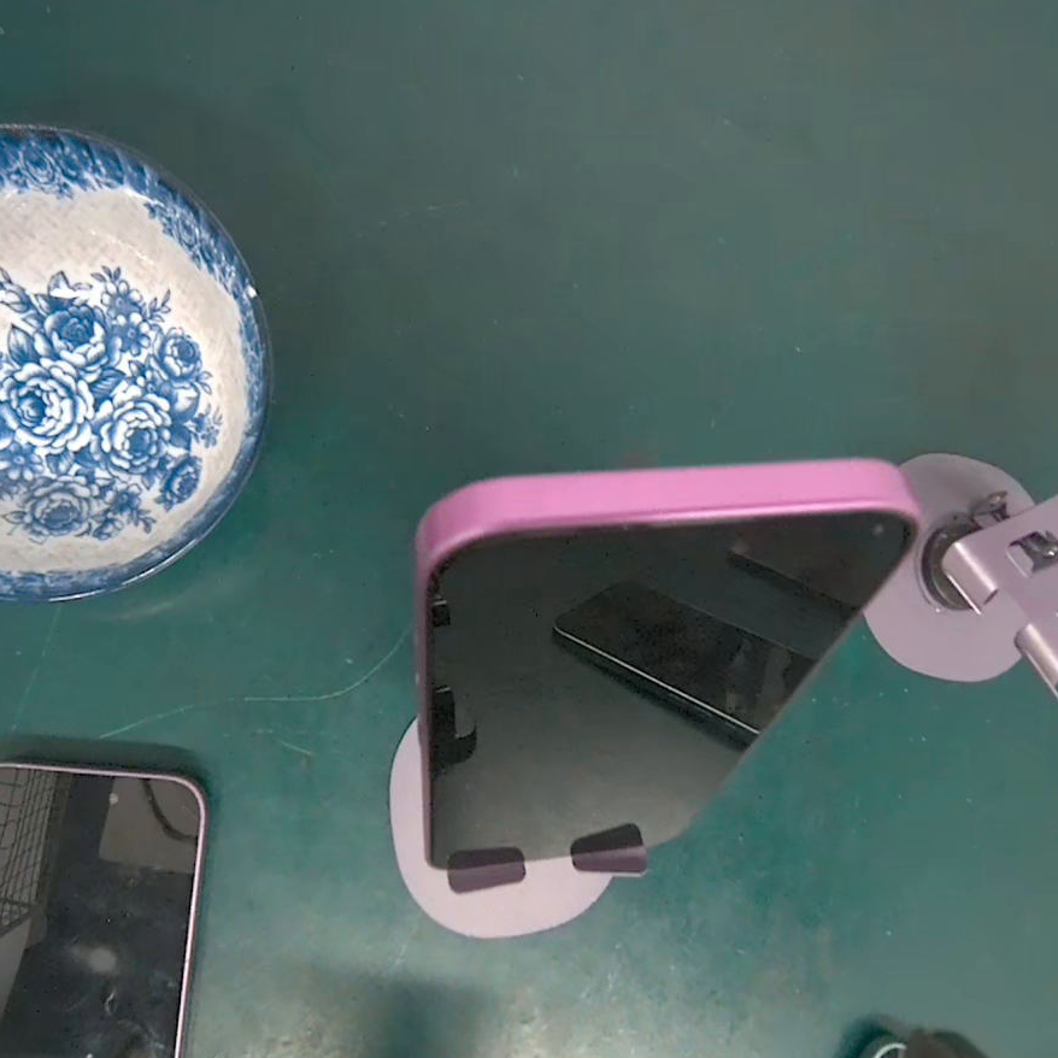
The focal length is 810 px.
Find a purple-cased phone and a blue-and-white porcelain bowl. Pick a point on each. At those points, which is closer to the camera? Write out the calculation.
Purple-cased phone: pixel (513, 507), depth: about 9.8 cm
Blue-and-white porcelain bowl: pixel (24, 336), depth: about 25.0 cm
Depths: 9.8 < 25.0
Answer: purple-cased phone
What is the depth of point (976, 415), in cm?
32.6
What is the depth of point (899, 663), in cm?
31.3
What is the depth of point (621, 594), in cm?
11.3
